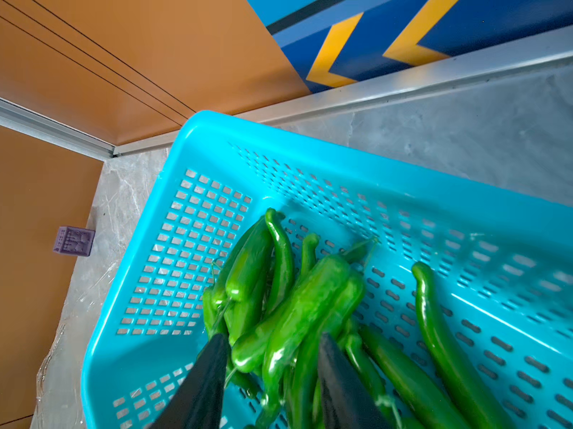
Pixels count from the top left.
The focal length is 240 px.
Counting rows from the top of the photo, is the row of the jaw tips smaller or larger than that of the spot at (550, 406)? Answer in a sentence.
The row number is smaller for the jaw tips.

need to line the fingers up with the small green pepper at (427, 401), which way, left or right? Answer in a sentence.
In this image, the small green pepper at (427, 401) sits on the gripper's right.

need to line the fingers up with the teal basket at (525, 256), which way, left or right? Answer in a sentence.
In this image, the teal basket at (525, 256) sits on the gripper's right.

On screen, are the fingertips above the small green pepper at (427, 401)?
Yes.

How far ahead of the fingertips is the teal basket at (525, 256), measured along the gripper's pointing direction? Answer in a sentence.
The remaining forward travel before the fingers are even with the teal basket at (525, 256) is 0.007 metres.

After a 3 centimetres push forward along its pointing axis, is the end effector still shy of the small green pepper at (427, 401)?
No

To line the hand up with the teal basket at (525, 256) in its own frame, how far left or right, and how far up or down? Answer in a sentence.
The in-plane displacement from the gripper axis to the teal basket at (525, 256) amounts to 0.088 metres to the right and 0.037 metres up.

